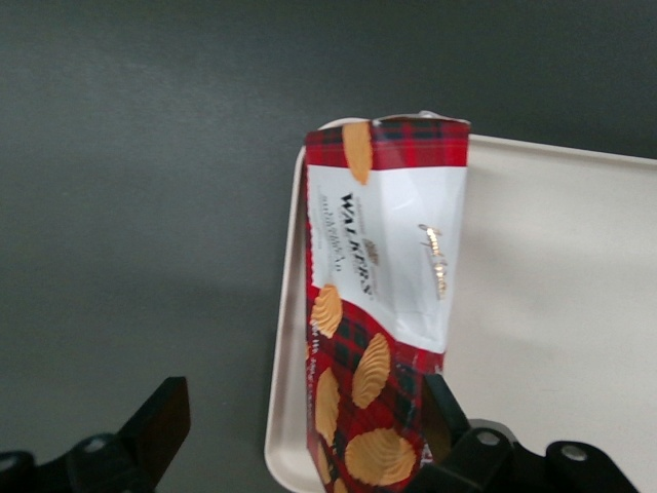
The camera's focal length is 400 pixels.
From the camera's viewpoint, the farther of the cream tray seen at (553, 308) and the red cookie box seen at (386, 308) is the cream tray.
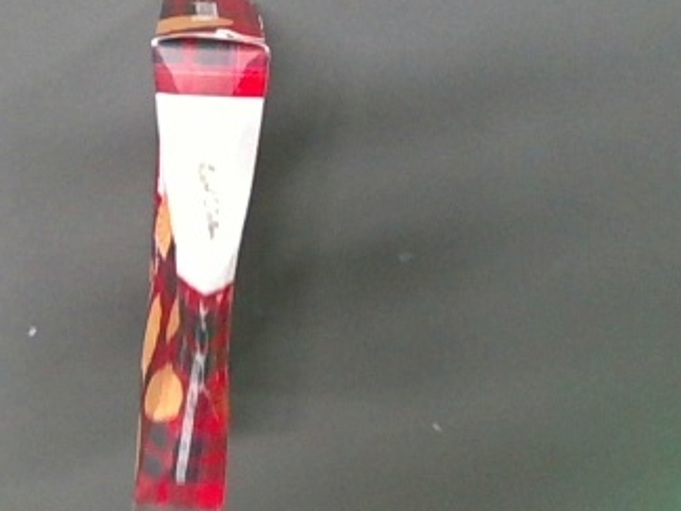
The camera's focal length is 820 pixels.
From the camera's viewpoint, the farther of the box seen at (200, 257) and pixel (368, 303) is pixel (368, 303).
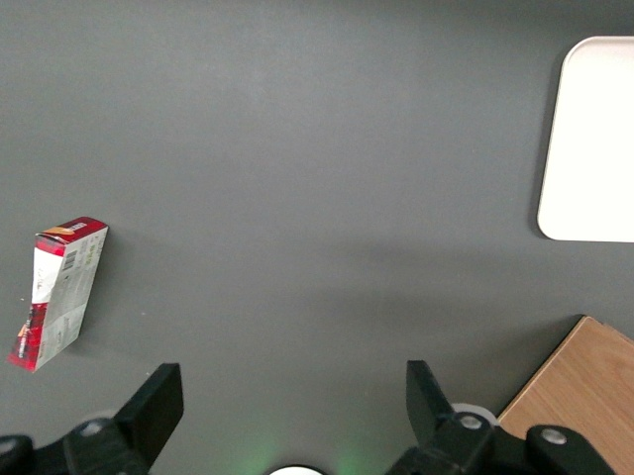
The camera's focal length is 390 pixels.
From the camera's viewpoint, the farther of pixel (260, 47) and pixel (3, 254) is pixel (3, 254).
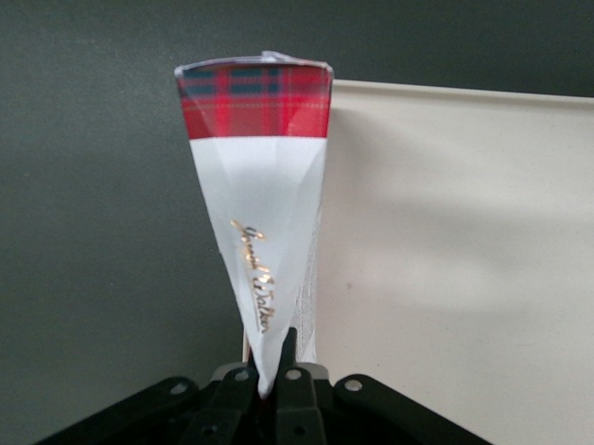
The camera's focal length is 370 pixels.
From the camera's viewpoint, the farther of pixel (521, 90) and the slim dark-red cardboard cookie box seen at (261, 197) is pixel (521, 90).
